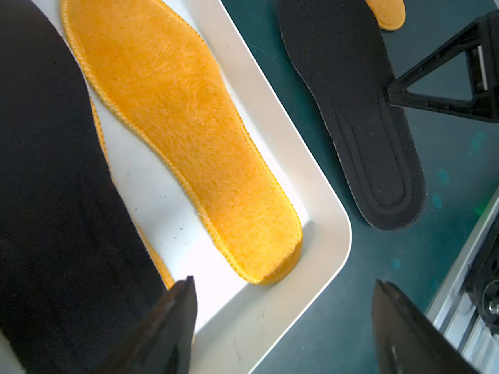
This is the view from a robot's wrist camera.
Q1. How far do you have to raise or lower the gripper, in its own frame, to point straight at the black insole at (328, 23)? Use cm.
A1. up 7

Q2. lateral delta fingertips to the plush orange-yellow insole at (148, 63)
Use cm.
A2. left 9

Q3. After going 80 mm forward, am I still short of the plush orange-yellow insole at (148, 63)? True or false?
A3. True.

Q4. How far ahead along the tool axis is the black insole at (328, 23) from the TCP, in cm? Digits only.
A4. 21

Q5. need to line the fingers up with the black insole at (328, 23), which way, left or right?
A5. right

